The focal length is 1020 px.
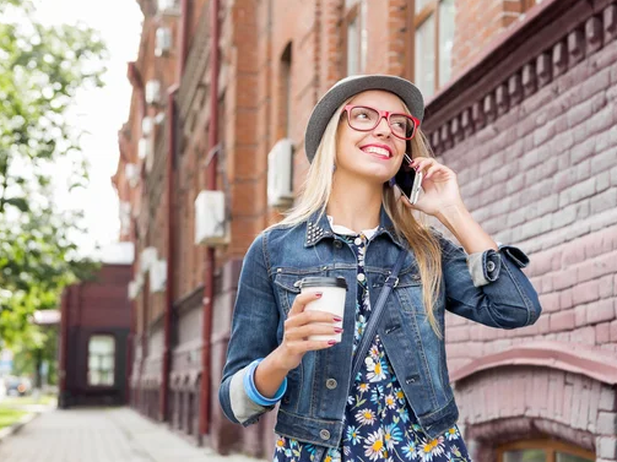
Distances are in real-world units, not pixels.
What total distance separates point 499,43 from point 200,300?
13675 mm

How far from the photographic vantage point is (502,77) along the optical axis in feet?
19.0

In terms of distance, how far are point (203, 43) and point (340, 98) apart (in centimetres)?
1694

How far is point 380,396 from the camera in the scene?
100.0 inches

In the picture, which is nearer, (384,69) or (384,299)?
(384,299)

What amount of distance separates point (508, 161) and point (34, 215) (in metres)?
23.6

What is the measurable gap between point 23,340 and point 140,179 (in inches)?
403

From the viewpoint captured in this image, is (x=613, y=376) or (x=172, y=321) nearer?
(x=613, y=376)

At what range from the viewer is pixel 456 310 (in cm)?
274

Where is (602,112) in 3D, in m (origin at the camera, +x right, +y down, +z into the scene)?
(1.37, -0.55, 4.72)

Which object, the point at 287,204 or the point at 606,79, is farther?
the point at 287,204

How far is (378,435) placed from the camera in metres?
2.50

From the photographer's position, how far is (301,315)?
2.24 metres

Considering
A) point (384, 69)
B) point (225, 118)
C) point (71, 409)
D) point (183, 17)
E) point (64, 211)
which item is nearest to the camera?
point (384, 69)

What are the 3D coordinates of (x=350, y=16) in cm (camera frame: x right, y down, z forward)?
(43, -223, 1056)

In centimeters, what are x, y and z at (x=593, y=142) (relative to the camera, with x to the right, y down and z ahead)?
(135, -42, 481)

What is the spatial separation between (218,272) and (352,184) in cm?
1306

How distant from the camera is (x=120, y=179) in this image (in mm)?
56130

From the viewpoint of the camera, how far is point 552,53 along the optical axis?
5252mm

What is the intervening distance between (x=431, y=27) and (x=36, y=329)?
45.5m

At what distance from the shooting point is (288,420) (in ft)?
8.42

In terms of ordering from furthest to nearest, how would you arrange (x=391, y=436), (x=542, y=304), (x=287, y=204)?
(x=287, y=204), (x=542, y=304), (x=391, y=436)

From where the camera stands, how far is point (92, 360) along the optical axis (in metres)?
43.0
